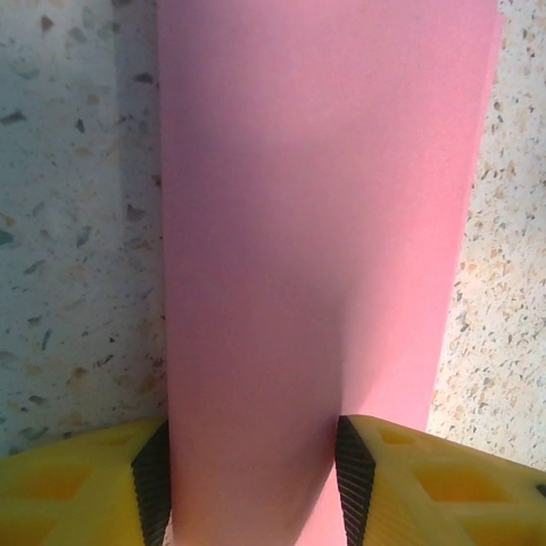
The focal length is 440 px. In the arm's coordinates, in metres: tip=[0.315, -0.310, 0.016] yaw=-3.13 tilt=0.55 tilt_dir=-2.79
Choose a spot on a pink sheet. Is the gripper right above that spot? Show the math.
Pink sheet: pixel (321, 122)
Where the gripper would land: (252, 435)
Offset right in the picture: about 0.011 m
Offset up in the picture: about 0.063 m
Picture right, in the arm's axes = (cos(yaw), sin(yaw)) = (cos(-3.13), sin(-3.13)) = (-1.000, -0.012)
Picture up, in the arm's axes = (-sin(yaw), cos(yaw)) = (0.012, -1.000)
Move = offset right * picture right + offset up * picture up = 0.011 * (-1.000, -0.012) + 0.063 * (0.012, -1.000) = (-0.010, -0.063) m
New position = tip + move = (0.315, -0.310) + (-0.010, -0.063) = (0.305, -0.373) m
Distance to move = sqrt((-0.010)^2 + (-0.063)^2) = 0.064 m
Lined up (within 0.02 m)? 0.064 >= 0.02, so no
